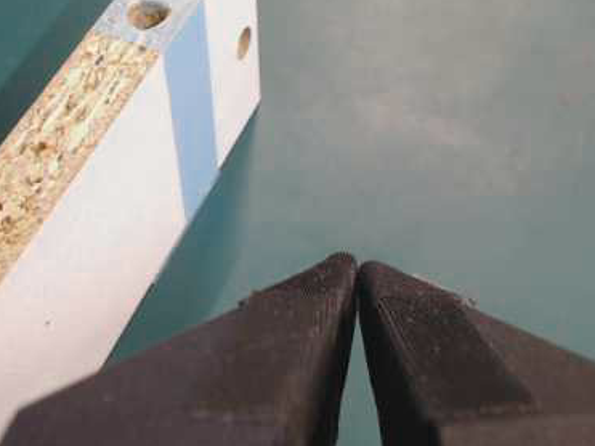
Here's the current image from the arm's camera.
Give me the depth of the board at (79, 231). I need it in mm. Roughly 177 millimeters
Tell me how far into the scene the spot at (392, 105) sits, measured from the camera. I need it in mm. Roughly 252 millimeters
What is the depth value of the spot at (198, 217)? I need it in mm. Roughly 230 millimeters
